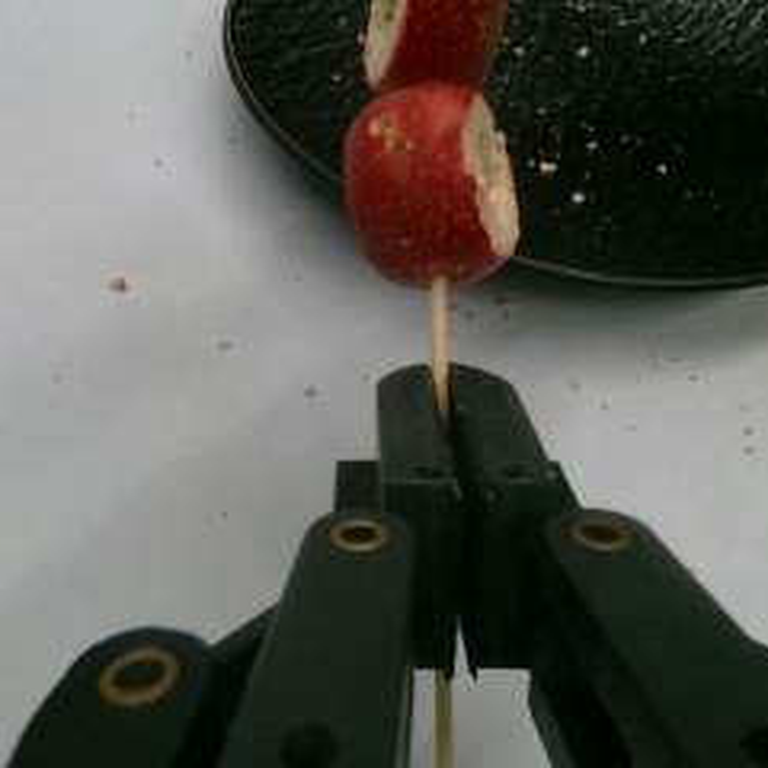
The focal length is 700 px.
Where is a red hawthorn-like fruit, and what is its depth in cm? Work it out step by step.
Pixel: (430, 200)
Opposite edges: (408, 87), (447, 278)
Size in pixels = √((447 - 408)² + (278 - 87)²) = 195 px
Actual size ≈ 2.5 cm
Depth = focal length · actual size / size in pixels = 700 · 2.5 / 195 = 9.0 cm
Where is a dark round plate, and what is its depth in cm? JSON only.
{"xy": [699, 120], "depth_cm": 22.0}
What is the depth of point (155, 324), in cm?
16.5
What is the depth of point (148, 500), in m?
0.14
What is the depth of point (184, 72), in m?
0.23
